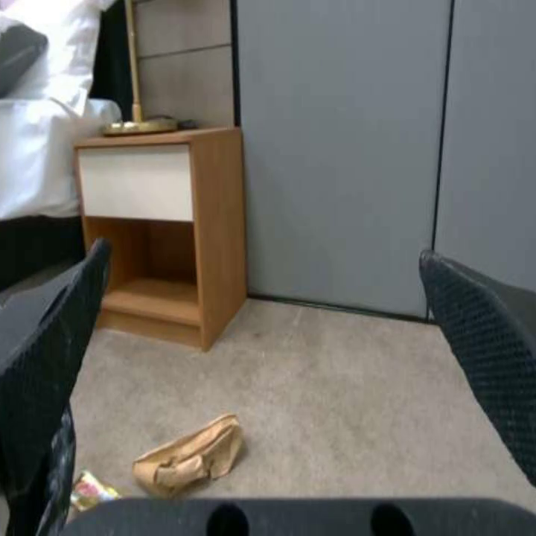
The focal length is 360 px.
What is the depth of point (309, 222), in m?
1.122
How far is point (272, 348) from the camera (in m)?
0.972
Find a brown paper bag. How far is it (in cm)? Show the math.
Position in the image: (205, 452)
Opposite edges: (142, 485), (242, 435)
Span in pixels = √((242 − 142)² + (485 − 435)²) = 112 px
Actual span ≈ 18.1 cm
Depth = focal length × actual span / span in pixels = 360 × 18.1 / 112 = 58.2 cm
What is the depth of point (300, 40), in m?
1.010
